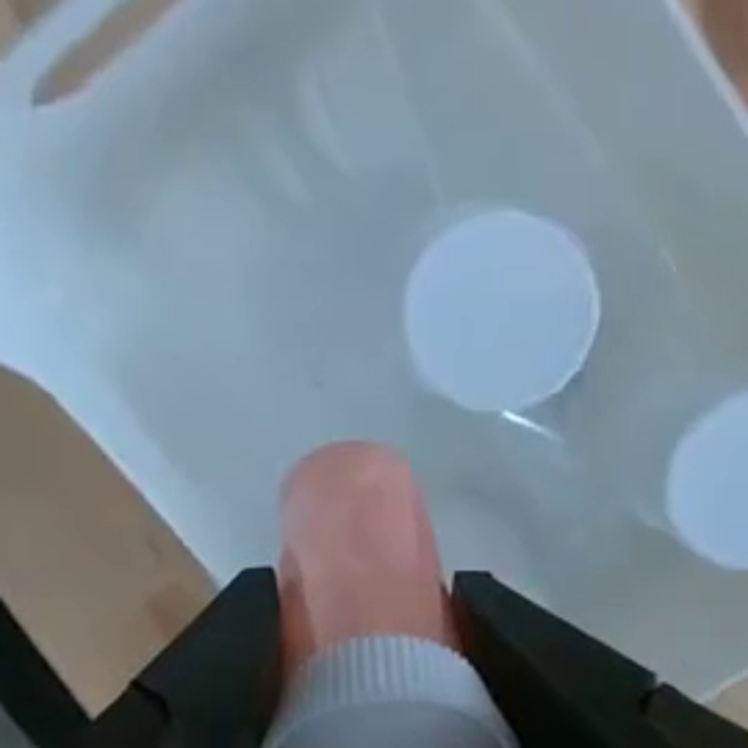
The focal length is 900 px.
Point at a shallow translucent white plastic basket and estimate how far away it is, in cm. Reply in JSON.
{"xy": [156, 231], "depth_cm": 23.4}
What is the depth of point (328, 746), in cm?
7.5
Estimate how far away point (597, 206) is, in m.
0.224
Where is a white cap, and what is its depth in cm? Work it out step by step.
Location: (502, 283)
Edges: (502, 209), (502, 408)
Size in pixels = 408 - 209 = 199 px
Real size ≈ 3.5 cm
Depth = focal length * real size / size in pixels = 900 * 3.5 / 199 = 15.8 cm
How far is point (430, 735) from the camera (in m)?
0.074
